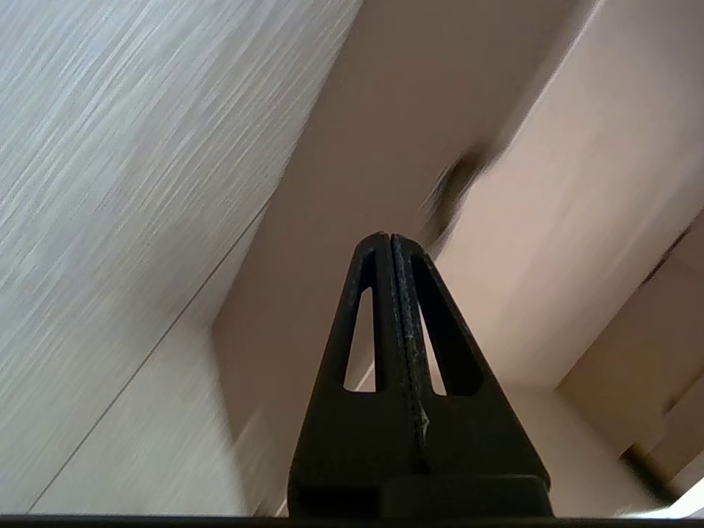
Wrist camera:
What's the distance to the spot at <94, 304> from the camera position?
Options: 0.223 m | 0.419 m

0.223 m

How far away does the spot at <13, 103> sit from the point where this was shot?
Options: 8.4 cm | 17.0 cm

17.0 cm

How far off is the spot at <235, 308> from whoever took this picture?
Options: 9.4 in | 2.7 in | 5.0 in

9.4 in

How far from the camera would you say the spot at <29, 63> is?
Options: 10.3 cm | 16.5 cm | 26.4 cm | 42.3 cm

16.5 cm

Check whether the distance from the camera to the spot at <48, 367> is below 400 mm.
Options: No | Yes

Yes

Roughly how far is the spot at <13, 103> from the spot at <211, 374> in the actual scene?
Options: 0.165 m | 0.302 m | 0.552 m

0.165 m

